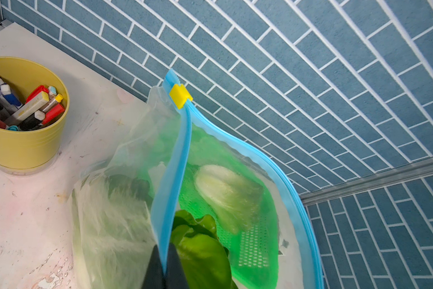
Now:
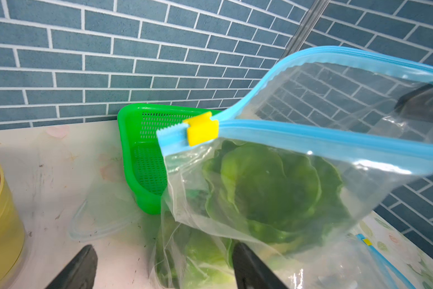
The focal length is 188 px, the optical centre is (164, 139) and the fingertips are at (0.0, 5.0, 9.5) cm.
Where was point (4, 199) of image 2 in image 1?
[59, 126]
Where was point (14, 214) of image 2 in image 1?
[59, 134]
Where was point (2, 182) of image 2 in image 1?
[64, 114]
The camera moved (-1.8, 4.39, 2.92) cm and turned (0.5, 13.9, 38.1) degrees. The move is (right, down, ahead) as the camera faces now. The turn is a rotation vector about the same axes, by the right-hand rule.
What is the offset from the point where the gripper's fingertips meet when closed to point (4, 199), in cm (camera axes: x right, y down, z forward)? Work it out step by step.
Same point in image 1: (59, 126)
Lens distortion: small, but non-square pixels can throw off triangulation
Depth ~ 18.9 cm
Right of the camera ~ -16.1 cm
Down from the camera ~ 5.6 cm
From the fingertips = (right, down, depth) - fingertips = (-16.1, 5.6, 18.9) - (0.0, 5.0, 9.5) = (-16.1, 0.6, 9.4) cm
Between the fingers? no
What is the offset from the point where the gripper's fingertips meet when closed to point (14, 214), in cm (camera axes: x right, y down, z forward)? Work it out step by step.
Same point in image 1: (59, 134)
Lens distortion: small, but non-square pixels can throw off triangulation
Depth ~ 21.8 cm
Right of the camera ~ -17.4 cm
Down from the camera ~ 8.1 cm
From the fingertips = (right, down, depth) - fingertips = (-17.4, 8.1, 21.8) - (0.0, 5.0, 9.5) = (-17.4, 3.1, 12.3) cm
Between the fingers? no
